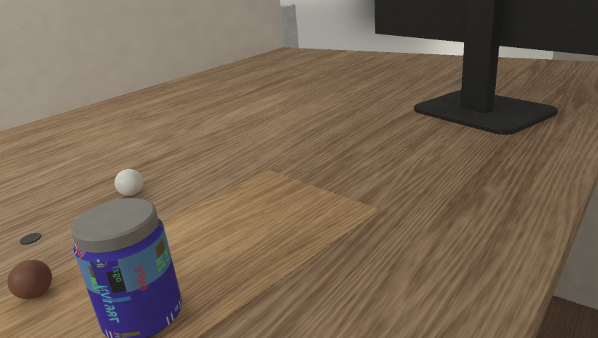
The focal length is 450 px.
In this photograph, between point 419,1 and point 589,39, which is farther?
point 419,1

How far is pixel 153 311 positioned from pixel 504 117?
679 millimetres

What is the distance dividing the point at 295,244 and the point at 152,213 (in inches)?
7.29

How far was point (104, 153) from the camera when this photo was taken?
851 millimetres

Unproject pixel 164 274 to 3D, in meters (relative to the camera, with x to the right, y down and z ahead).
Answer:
(-0.118, 0.093, 0.397)

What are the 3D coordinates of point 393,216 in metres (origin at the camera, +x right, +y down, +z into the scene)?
(0.116, 0.059, 0.558)

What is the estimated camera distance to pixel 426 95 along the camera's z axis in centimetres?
101.0

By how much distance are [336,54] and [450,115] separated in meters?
0.76

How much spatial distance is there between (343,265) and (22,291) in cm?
32.3

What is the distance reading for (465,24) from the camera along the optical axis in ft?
2.78

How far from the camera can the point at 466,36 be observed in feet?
2.70

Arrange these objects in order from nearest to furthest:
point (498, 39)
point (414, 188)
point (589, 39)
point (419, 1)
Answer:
1. point (414, 188)
2. point (589, 39)
3. point (498, 39)
4. point (419, 1)

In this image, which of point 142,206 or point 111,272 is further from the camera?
point 142,206

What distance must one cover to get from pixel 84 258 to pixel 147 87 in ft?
3.43

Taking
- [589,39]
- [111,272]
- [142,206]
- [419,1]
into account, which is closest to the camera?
[111,272]

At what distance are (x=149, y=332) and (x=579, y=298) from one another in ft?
5.32

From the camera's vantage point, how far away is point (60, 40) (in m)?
1.11

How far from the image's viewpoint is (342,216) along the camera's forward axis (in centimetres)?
56.6

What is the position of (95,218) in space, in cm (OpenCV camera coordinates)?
(-17.3, 4.2, 38.5)

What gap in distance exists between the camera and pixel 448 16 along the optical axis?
34.27 inches

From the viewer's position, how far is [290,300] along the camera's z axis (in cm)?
43.6

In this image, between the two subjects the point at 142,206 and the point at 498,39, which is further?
the point at 498,39

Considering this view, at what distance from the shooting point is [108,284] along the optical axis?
370 mm
